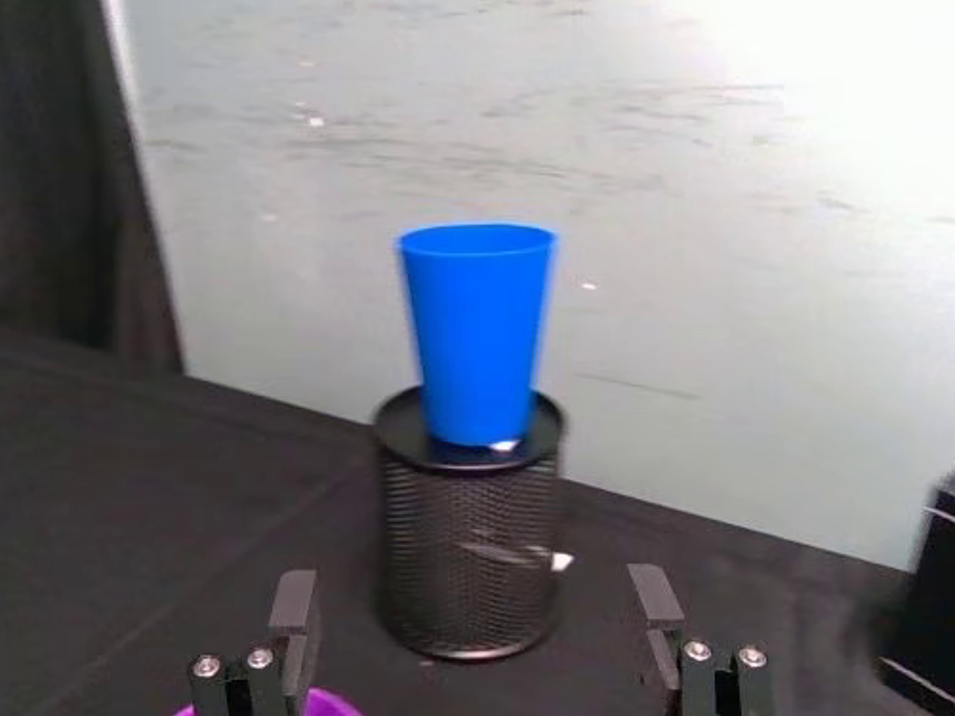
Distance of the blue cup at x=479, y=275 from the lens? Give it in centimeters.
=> 27.5 cm
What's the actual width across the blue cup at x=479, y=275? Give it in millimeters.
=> 49 mm
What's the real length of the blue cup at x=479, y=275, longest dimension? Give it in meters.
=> 0.096 m
